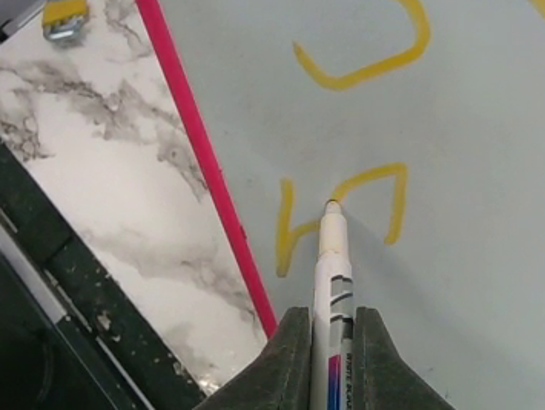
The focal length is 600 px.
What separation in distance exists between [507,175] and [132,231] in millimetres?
271

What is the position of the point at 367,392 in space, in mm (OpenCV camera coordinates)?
(15, 29, 91)

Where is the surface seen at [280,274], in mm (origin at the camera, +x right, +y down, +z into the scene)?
(3, 23, 204)

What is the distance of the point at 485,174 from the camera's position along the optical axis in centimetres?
17.2

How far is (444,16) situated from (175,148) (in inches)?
10.95

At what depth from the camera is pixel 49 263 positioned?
1.395ft

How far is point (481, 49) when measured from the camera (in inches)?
6.02

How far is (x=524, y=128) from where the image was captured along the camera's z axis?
16.2 centimetres

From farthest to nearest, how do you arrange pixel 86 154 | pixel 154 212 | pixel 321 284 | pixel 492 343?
pixel 86 154 > pixel 154 212 > pixel 492 343 > pixel 321 284

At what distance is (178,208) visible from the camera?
0.388 metres

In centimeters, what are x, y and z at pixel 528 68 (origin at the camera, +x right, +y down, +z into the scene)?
(6.7, -3.6, 15.3)

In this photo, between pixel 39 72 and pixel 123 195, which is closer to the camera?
pixel 123 195

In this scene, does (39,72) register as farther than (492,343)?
Yes

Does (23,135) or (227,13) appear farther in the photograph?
(23,135)

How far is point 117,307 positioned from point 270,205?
23.3 centimetres

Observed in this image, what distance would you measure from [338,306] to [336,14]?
0.240ft

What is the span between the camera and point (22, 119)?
45.8cm

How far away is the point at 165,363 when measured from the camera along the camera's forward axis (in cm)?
36.5

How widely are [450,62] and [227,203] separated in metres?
0.079

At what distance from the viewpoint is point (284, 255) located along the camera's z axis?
19.9 centimetres

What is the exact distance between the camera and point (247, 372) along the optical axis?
103mm

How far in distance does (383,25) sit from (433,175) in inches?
1.83

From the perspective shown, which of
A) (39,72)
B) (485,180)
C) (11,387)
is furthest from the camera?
(39,72)
